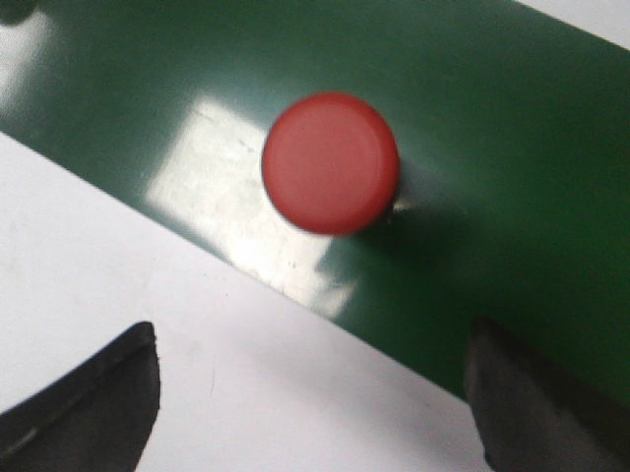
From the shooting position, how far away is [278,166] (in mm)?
121

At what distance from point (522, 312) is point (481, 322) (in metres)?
0.094

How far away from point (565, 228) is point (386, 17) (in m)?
0.112

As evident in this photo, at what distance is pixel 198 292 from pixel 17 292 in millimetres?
117

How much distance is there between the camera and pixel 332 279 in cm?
20.6

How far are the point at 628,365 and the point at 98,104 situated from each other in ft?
0.814

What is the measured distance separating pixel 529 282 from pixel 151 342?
0.489 ft

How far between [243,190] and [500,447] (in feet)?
0.480

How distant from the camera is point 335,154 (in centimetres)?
11.8

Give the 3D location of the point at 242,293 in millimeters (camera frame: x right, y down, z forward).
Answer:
(-41, 40, 284)

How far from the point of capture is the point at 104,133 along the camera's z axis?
22.4cm

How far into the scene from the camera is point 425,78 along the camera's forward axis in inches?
7.88

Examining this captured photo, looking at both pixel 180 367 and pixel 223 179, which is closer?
pixel 223 179

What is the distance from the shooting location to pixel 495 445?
3.99 inches

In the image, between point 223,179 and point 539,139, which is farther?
point 223,179

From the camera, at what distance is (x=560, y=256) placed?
19.1 centimetres

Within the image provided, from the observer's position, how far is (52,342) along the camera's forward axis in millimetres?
300

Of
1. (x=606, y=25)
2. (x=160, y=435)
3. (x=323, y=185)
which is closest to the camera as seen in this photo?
(x=323, y=185)

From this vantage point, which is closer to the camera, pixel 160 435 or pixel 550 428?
pixel 550 428

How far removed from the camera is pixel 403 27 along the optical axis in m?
0.202

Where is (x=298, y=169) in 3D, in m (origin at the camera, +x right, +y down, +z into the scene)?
(-0.003, -0.014, 0.119)

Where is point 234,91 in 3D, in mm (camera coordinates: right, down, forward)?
(-34, -59, 214)

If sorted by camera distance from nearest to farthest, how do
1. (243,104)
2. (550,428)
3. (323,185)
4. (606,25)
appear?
1. (550,428)
2. (323,185)
3. (243,104)
4. (606,25)
